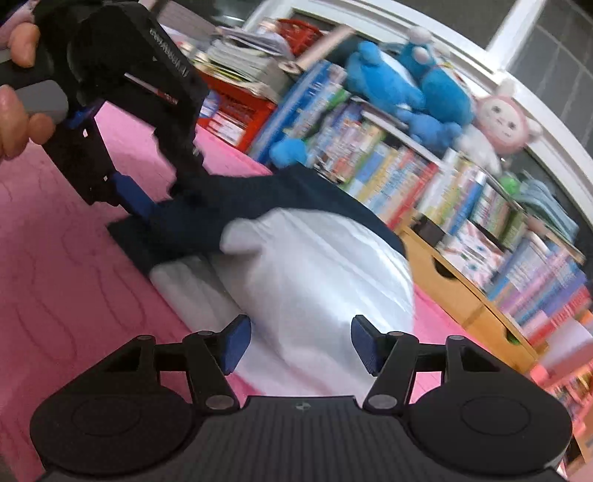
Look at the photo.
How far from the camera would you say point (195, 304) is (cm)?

15.7

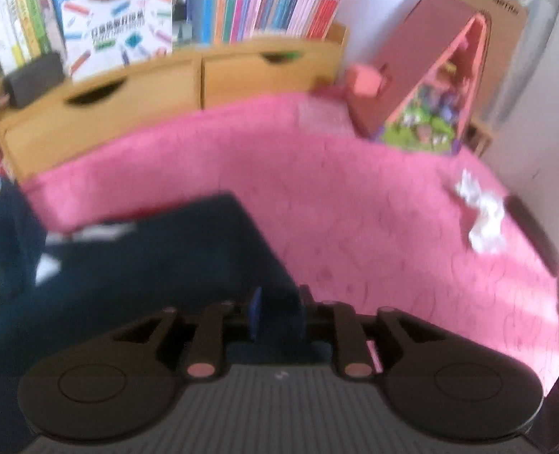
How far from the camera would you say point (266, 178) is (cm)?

25.3

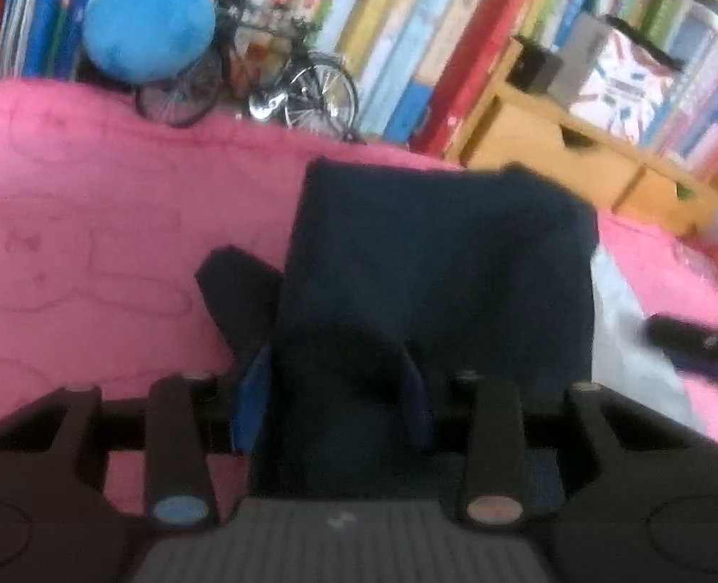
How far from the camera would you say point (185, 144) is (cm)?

29.4

